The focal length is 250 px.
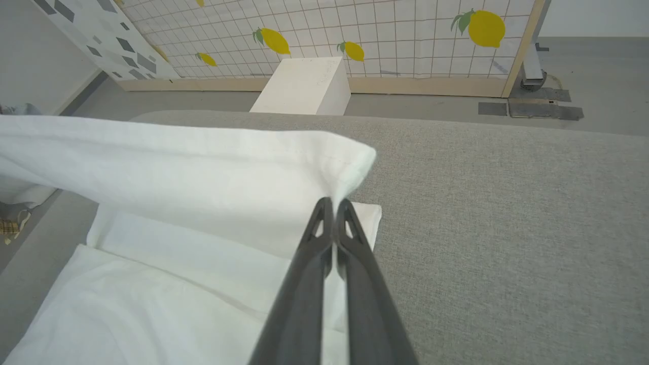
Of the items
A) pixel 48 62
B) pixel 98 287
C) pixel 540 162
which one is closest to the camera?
pixel 540 162

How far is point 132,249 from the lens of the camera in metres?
0.274

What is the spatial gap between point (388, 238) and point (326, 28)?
69.9 cm

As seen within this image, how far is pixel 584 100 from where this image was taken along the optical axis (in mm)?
628

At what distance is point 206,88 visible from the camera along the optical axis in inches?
44.67

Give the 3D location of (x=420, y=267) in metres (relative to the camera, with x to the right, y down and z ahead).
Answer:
(0.074, 0.067, 0.192)

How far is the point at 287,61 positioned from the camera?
841mm

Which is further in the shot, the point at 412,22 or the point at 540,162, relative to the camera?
the point at 412,22

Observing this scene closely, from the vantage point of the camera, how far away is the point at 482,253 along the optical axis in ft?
0.614

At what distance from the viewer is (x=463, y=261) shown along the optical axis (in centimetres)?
18.7

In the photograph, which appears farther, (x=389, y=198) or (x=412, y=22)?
(x=412, y=22)

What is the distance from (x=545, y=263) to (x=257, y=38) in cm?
91.6

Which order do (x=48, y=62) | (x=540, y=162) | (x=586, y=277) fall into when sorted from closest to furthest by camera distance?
(x=586, y=277) → (x=540, y=162) → (x=48, y=62)

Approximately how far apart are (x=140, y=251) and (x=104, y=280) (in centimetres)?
4.9

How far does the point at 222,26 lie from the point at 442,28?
67.9cm

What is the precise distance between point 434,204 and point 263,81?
3.047 feet

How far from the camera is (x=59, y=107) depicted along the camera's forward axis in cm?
145.3

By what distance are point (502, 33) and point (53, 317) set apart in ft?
3.036

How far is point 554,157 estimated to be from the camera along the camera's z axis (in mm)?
220

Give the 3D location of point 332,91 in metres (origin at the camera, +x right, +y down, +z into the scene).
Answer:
(0.024, -0.267, 0.740)

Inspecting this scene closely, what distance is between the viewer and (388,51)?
0.708 meters

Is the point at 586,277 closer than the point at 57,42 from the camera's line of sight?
Yes

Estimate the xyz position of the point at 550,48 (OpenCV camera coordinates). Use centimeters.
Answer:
(67.1, -39.6, 71.2)
